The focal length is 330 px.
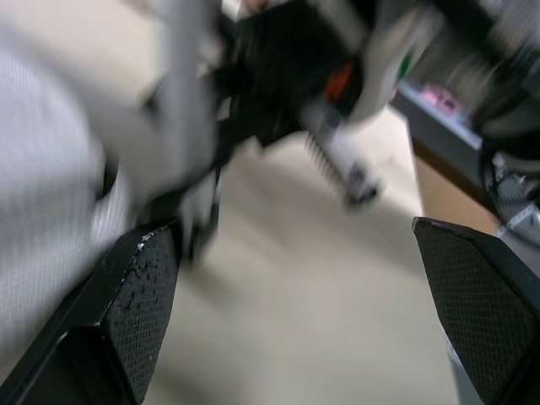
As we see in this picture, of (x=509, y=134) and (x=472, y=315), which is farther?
(x=509, y=134)

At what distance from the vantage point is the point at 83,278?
0.065 m

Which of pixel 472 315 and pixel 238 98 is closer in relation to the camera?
pixel 472 315

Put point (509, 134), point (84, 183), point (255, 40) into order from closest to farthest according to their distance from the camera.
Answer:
1. point (84, 183)
2. point (255, 40)
3. point (509, 134)

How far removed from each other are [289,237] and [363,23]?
0.095 m

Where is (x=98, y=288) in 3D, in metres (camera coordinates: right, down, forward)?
(-0.032, 0.016, 0.061)

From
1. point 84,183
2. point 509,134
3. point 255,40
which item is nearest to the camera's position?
point 84,183

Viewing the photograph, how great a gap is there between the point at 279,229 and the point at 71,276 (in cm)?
10.7

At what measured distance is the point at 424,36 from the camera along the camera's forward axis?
12.4 cm

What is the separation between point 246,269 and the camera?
0.129 m

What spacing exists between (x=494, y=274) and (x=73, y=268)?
0.082m

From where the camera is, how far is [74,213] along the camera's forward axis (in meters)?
0.066

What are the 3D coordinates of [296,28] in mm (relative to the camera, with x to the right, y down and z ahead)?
(9, -60, 112)

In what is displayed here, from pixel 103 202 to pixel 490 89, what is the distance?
6.91 inches

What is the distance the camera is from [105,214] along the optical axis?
0.238ft

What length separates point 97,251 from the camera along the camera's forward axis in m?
0.069

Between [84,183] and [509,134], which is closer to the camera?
[84,183]

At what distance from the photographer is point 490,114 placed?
18.6 centimetres

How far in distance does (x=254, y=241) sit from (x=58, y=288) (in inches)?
3.49

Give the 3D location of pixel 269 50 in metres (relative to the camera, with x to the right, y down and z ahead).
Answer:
(0.000, -0.050, 0.109)

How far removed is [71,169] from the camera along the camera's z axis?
0.216 feet

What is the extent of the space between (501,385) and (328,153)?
0.077 meters

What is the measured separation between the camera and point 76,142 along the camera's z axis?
7.0 cm
